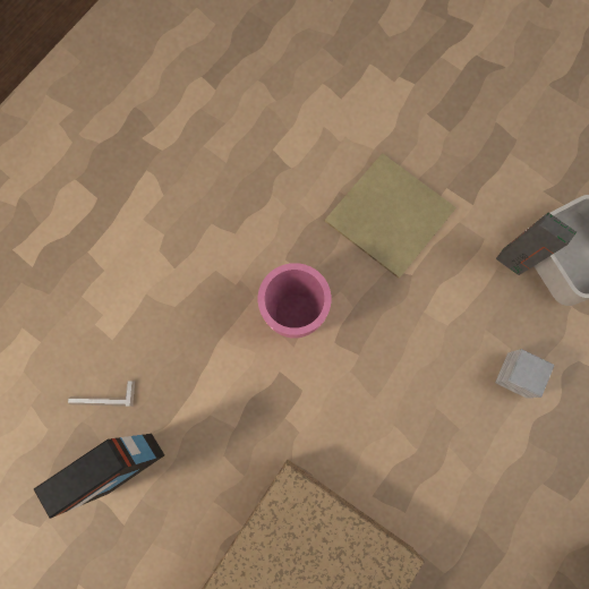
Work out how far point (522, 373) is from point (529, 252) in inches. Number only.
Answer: 3.2
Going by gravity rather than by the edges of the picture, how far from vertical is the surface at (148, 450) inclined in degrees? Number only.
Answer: 0
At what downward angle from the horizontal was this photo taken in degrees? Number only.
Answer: 76
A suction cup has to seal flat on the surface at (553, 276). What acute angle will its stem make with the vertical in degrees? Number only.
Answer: 90
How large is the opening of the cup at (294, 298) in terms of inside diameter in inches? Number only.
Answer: 1.5
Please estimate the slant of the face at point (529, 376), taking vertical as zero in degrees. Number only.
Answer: 90
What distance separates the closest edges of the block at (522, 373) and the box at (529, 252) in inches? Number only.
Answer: 2.3
